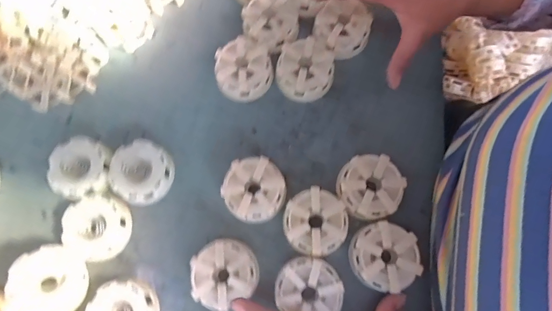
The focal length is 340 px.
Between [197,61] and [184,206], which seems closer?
[184,206]

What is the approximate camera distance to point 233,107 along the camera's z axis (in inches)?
15.79

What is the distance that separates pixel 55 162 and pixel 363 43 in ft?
1.227

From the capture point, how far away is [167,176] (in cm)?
36.9

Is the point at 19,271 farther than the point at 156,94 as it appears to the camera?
No

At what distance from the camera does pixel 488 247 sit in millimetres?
286

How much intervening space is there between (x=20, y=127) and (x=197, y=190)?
0.741ft

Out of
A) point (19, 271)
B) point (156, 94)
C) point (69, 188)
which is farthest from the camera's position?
point (156, 94)

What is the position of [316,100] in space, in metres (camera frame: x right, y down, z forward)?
(0.047, -0.064, 0.393)

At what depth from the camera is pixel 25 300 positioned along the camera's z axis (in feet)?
1.041

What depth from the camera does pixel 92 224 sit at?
356 millimetres

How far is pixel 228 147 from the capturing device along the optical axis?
15.51 inches

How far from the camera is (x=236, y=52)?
383mm

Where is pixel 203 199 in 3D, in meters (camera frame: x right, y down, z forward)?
(-0.082, 0.050, 0.381)

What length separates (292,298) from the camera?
321mm

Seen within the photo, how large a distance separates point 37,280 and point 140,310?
0.102m

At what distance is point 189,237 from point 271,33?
25.0 centimetres

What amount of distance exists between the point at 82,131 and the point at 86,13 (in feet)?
0.502

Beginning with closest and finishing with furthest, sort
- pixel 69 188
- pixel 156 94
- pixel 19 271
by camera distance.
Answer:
pixel 19 271 < pixel 69 188 < pixel 156 94

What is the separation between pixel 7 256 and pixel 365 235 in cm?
38.2

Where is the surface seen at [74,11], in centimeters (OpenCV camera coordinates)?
(-25.6, -18.3, 42.9)

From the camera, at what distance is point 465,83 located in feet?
2.490

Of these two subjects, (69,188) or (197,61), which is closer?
(69,188)
